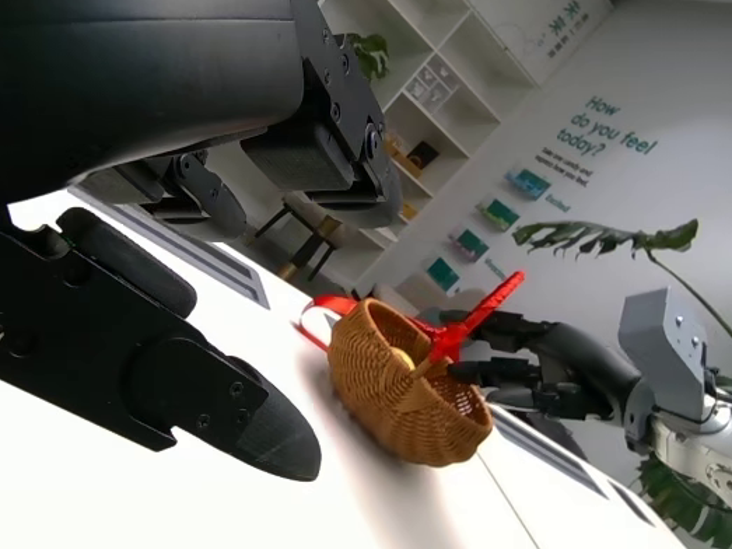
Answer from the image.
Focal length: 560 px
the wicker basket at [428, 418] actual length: 0.6 feet
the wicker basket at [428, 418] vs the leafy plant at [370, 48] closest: the wicker basket
